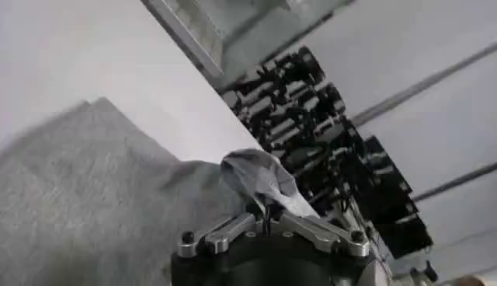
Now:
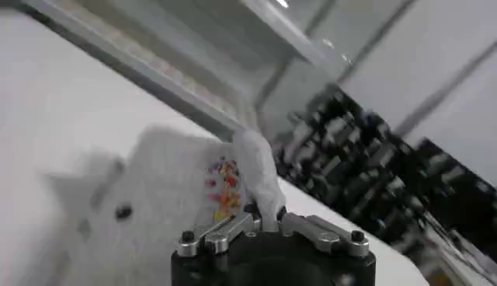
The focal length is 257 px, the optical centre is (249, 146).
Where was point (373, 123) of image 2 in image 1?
[331, 98]
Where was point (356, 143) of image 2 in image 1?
[311, 111]
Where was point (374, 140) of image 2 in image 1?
[329, 117]
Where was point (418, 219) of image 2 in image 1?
[343, 200]
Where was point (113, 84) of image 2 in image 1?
out of view
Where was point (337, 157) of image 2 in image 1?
[289, 120]
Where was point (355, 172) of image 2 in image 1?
[302, 144]
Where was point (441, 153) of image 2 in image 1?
[382, 152]
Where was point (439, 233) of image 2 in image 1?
[357, 220]
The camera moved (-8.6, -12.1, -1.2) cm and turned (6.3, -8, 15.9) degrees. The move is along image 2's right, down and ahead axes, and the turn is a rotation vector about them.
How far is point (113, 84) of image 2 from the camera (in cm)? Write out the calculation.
In image 1: out of view, so can't triangulate
Depth ≈ 47.6 cm
